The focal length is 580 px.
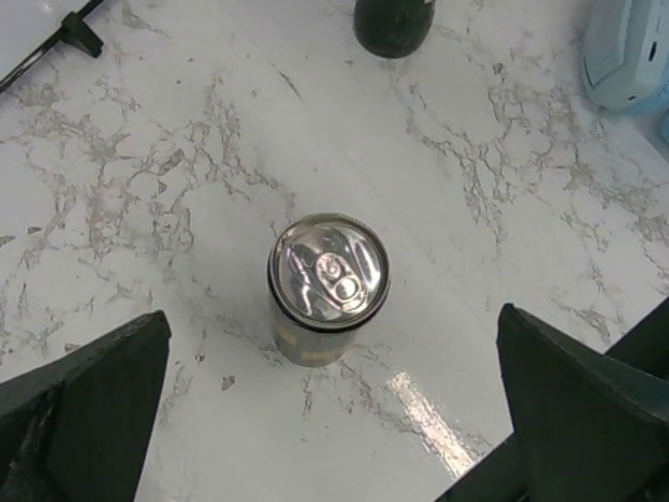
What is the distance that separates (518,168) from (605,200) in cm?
7.4

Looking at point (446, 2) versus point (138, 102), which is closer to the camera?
point (138, 102)

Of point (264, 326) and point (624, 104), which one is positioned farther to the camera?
point (624, 104)

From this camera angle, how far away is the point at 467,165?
45.3 centimetres

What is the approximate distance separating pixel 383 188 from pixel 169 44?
0.209 metres

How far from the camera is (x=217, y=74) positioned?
0.457m

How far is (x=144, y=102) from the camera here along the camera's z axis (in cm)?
44.2

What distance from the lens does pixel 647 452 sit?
0.075m

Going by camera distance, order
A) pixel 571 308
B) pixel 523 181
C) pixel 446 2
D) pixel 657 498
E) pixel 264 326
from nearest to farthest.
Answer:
pixel 657 498 < pixel 264 326 < pixel 571 308 < pixel 523 181 < pixel 446 2

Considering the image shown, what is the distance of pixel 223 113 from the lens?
17.54 inches

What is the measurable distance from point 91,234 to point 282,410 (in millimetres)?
181

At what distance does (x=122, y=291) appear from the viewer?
391 millimetres

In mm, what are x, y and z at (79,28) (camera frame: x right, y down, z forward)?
(-190, -166, 426)

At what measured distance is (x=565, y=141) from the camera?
0.471m

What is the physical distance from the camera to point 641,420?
0.077 metres

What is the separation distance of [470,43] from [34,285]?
39.4 cm

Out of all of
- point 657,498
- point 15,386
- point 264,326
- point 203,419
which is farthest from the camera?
point 264,326

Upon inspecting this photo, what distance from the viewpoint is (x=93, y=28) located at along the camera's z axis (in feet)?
1.507

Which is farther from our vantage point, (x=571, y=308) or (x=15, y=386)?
(x=571, y=308)

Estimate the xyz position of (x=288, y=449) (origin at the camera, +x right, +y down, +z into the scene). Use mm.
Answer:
(-30, 127, 368)

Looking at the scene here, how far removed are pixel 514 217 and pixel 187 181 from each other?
0.249m

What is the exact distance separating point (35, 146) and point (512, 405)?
402 mm

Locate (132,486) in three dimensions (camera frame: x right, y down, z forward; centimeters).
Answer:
(-4.4, 5.1, 12.3)
